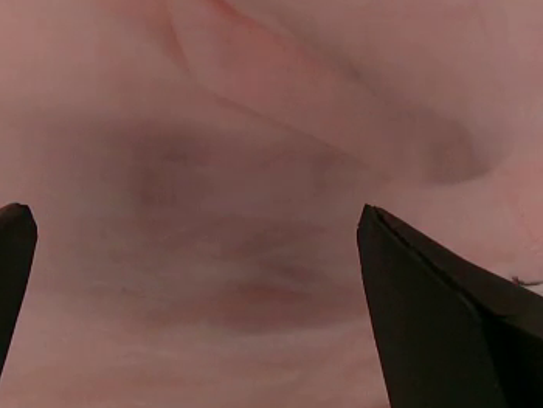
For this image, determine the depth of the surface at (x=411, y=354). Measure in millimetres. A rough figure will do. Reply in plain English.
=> It's roughly 114 mm from the lens.
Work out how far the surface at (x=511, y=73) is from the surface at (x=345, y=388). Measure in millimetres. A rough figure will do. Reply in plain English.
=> Somewhere around 153 mm.
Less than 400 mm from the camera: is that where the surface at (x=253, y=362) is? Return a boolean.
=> true
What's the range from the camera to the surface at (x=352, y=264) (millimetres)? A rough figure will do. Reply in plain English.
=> The surface at (x=352, y=264) sits about 248 mm away.
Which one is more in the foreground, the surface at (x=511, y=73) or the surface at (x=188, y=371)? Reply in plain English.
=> The surface at (x=511, y=73), it seems.
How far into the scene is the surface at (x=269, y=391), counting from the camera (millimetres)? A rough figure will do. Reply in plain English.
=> Roughly 271 mm.
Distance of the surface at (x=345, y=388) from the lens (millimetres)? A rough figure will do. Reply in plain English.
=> It's 275 mm away.
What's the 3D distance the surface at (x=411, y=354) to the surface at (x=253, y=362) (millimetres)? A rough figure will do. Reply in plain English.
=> Roughly 158 mm in a straight line.
